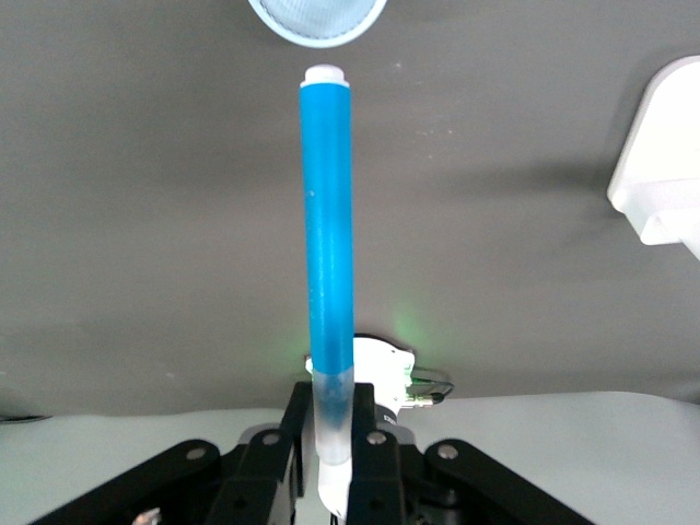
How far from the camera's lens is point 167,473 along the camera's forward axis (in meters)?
0.102

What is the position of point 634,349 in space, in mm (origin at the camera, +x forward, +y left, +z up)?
(723, -486, -147)

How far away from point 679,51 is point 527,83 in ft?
0.416

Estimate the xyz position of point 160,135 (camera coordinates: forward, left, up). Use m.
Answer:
(0.433, 0.199, 0.133)

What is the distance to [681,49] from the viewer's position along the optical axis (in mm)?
366

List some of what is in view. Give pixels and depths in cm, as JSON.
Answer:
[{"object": "blue marker", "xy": [328, 241], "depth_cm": 13.0}, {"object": "blue cup", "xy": [317, 16], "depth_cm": 29.8}]

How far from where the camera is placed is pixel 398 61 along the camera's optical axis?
0.377 m

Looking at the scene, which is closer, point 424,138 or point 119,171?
point 424,138

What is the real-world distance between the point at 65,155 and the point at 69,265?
195 millimetres

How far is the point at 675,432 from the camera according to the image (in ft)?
2.670

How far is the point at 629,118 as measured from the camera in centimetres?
41.3

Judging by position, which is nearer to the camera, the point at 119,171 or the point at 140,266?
the point at 119,171

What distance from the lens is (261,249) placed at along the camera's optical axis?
1.825 ft

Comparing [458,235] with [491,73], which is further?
[458,235]

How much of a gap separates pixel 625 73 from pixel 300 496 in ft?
1.439

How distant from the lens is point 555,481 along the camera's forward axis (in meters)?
0.793

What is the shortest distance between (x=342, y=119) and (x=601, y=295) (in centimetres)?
62.5

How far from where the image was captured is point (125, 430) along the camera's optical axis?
95.9cm
